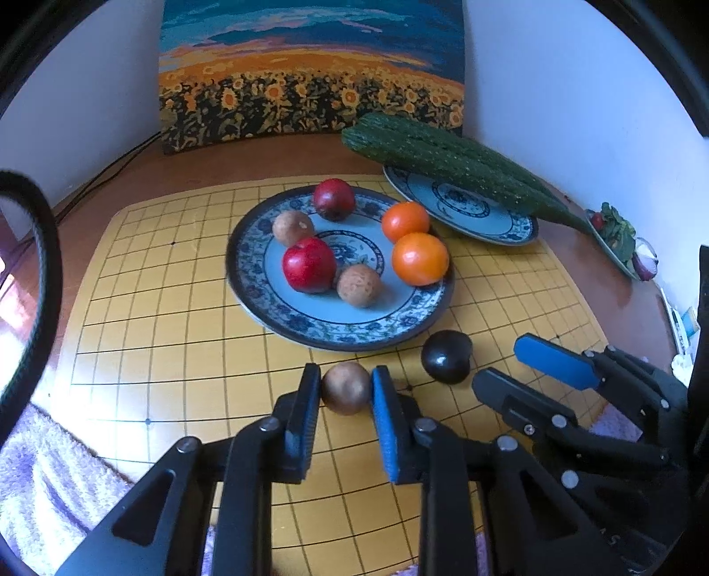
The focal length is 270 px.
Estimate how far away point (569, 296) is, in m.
0.195
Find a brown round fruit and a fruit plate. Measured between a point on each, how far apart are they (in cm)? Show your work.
Brown round fruit: pixel (346, 387), depth: about 10.7 cm
Fruit plate: pixel (265, 305), depth: about 14.4 cm
Difference in the image plane: about 5.4 cm
Depth difference = 14.4 - 10.7 = 3.7 cm
Total distance = sqrt(difference in the image plane^2 + depth difference^2) = sqrt(5.4^2 + 3.7^2) = 6.5 cm
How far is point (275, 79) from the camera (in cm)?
26.8
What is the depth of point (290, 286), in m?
0.159
